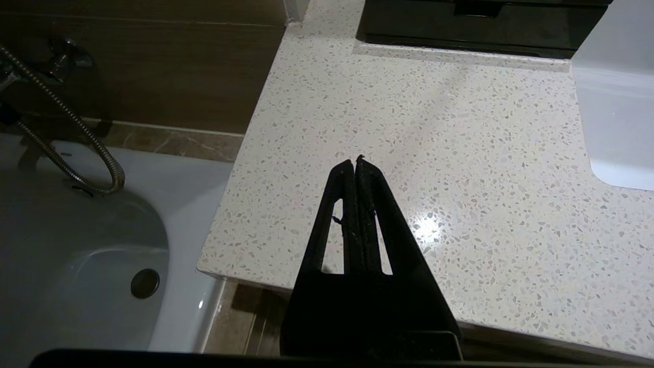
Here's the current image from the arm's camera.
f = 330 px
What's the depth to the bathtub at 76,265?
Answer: Approx. 94.8 centimeters
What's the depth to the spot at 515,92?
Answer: Approx. 33.5 centimeters
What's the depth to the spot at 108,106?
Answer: Approx. 65.8 centimeters
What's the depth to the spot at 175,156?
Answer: Approx. 63.1 centimeters
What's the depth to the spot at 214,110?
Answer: Approx. 60.5 centimeters
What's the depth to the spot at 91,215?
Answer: Approx. 81.4 centimeters
